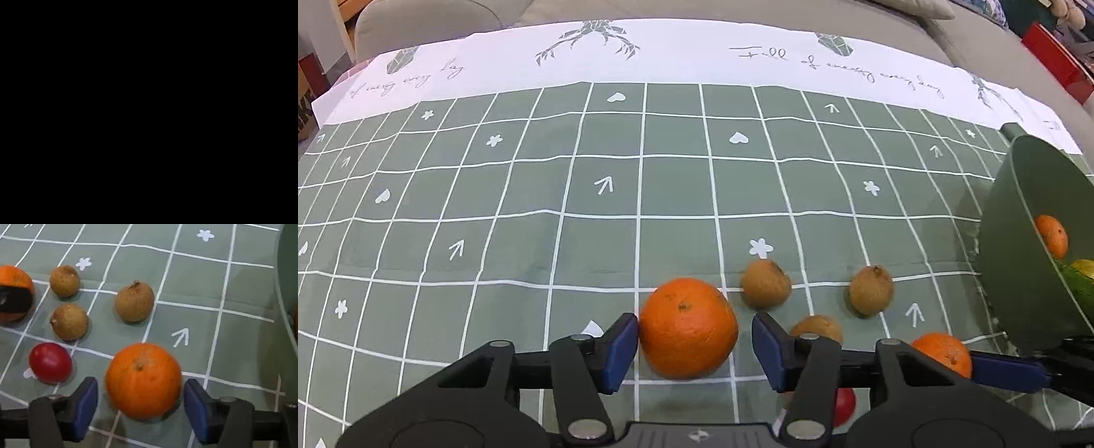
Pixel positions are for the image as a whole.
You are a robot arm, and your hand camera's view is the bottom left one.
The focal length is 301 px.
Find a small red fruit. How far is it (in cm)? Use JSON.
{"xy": [49, 363], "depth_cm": 18.1}
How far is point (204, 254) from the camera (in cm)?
23.7
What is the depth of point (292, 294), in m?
0.170
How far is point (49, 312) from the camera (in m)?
0.230
